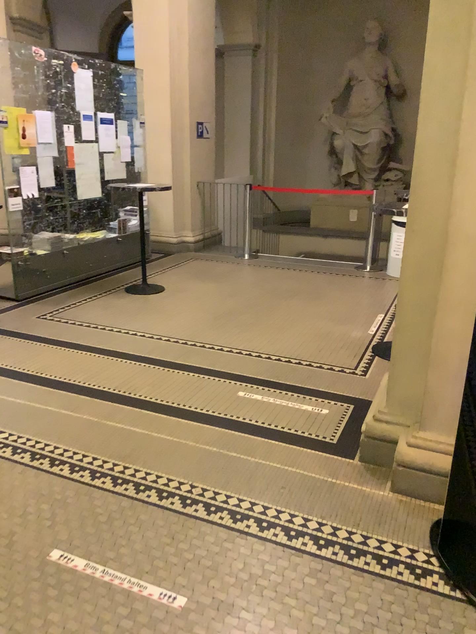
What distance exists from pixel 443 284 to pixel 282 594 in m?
1.40

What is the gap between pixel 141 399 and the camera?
129 inches

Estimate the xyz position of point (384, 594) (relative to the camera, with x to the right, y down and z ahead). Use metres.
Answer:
(0.52, 1.01, 1.87)

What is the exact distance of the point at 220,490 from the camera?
7.95 feet

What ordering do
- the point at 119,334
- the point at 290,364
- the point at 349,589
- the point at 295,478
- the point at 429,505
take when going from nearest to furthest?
1. the point at 349,589
2. the point at 429,505
3. the point at 295,478
4. the point at 290,364
5. the point at 119,334

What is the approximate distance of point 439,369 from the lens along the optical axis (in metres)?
2.31

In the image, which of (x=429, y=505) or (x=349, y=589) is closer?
(x=349, y=589)

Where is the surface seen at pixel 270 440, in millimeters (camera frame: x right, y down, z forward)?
(179, 703, 2836)

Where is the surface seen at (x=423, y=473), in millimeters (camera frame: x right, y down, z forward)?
(834, 728, 2357)

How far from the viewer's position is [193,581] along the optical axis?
6.28ft

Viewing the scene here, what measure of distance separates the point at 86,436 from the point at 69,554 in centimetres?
88

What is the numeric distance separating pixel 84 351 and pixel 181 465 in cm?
172

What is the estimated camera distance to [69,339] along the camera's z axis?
4.24 metres

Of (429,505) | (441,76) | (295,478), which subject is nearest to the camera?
(441,76)

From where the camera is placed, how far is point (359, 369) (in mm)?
3711

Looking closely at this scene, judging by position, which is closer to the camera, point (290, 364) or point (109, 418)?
point (109, 418)

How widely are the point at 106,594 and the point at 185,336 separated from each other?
2590 millimetres

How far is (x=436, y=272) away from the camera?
2.34 m

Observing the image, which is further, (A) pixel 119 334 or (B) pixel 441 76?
(A) pixel 119 334

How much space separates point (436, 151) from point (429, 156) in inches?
1.4

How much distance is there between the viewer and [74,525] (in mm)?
2189

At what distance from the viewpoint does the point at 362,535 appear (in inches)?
84.4

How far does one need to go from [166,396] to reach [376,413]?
51.9 inches
